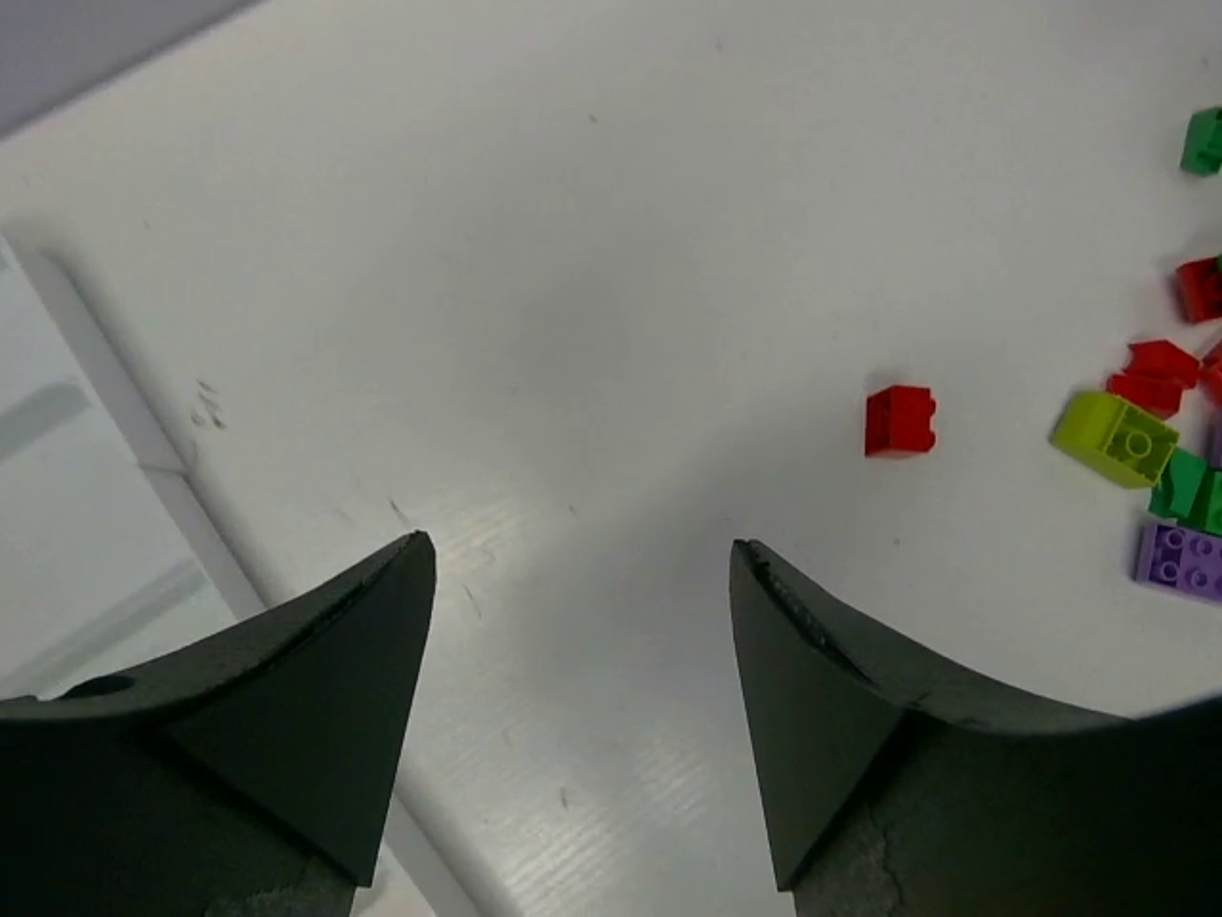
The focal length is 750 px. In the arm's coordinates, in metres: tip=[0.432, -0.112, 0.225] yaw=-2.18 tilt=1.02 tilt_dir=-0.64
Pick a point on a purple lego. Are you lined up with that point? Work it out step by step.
Purple lego: at (1177, 558)
Going straight down, the gripper lands at: (574, 560)
Error right in the image ≈ 0.298 m
Error up in the image ≈ 0.004 m
Image right, in the arm's axes = (cos(yaw), sin(yaw)) = (cos(-2.18), sin(-2.18)) = (-0.572, -0.820)
Image up, in the arm's axes = (-sin(yaw), cos(yaw)) = (0.820, -0.572)
Move = error right * image right + error up * image up = 0.298 * (-0.572, -0.820) + 0.004 * (0.820, -0.572) = (-0.167, -0.247) m
Goal = tip + move = (0.432, -0.112) + (-0.167, -0.247) = (0.265, -0.359) m
Length of the move = sqrt((-0.167)^2 + (-0.247)^2) = 0.298 m
Lined up (within 0.02 m)? 0.298 >= 0.02, so no
